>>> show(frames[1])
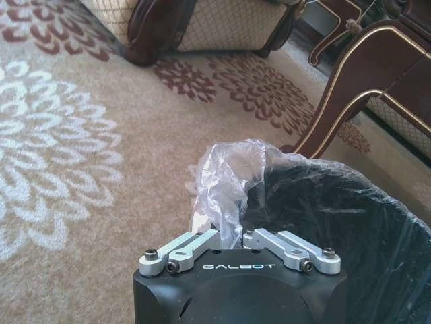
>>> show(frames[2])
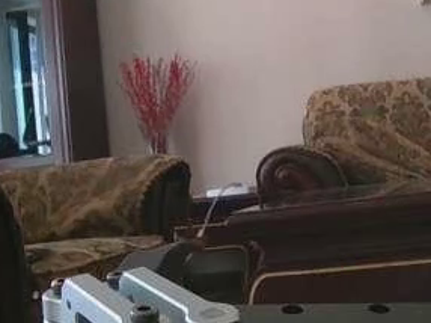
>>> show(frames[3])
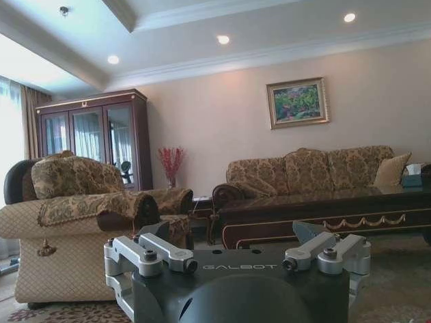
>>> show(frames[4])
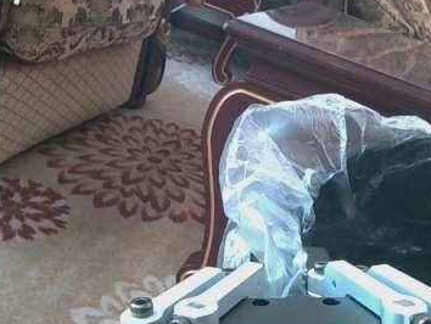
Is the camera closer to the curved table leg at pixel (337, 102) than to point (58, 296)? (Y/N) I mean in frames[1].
N

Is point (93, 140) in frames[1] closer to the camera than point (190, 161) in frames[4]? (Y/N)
Y

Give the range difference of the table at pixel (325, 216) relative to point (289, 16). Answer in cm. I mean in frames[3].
-150.3 centimeters

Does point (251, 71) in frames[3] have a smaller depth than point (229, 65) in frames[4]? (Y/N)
N

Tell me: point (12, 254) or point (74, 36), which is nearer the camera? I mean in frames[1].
point (12, 254)

